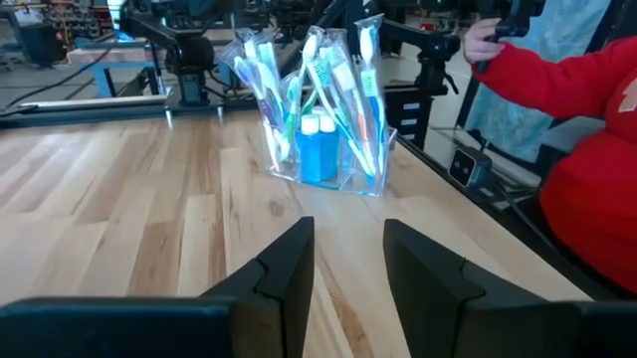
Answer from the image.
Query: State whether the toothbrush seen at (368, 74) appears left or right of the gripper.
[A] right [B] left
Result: [A]
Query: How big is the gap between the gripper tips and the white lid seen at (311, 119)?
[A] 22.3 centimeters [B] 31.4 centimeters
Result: [B]
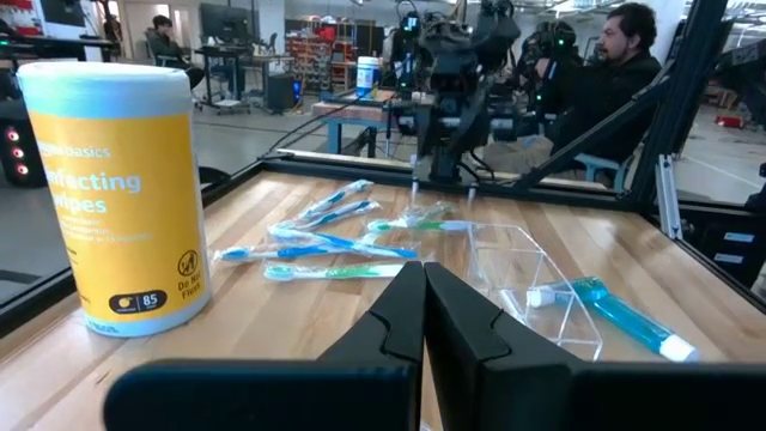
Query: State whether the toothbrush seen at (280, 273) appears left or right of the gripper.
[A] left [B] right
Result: [A]
